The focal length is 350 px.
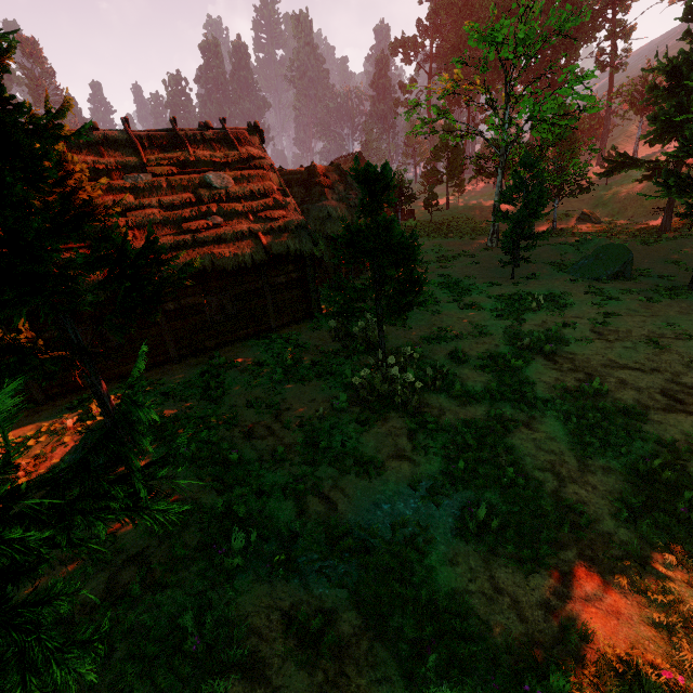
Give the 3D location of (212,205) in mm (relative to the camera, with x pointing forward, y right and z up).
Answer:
(12844, -4957, 5238)

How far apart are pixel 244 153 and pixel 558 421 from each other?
1499 centimetres

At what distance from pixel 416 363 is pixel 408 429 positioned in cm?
365

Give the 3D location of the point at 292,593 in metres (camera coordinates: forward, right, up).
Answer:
(5.01, -0.77, -3.58)

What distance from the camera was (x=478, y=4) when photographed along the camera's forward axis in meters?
46.3

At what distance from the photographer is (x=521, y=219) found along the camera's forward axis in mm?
18016

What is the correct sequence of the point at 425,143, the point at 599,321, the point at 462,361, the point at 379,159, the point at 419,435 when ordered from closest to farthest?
1. the point at 419,435
2. the point at 462,361
3. the point at 599,321
4. the point at 425,143
5. the point at 379,159

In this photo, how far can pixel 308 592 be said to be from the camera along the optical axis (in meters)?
5.12

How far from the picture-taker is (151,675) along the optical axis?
395 centimetres

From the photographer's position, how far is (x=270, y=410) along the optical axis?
9891 millimetres

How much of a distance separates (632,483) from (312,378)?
326 inches

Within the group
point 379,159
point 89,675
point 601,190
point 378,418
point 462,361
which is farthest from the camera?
point 379,159

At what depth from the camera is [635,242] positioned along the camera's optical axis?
69.7 ft

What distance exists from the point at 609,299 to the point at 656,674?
1481cm

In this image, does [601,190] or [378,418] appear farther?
[601,190]

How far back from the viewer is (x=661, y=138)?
22.1 metres

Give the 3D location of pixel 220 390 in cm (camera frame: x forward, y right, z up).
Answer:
(1071, -390, -136)

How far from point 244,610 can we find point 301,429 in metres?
4.63

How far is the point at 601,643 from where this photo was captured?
439 centimetres

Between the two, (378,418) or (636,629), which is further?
(378,418)

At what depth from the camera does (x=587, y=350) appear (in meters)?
11.4

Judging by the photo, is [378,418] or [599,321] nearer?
[378,418]

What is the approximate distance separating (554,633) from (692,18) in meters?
33.6
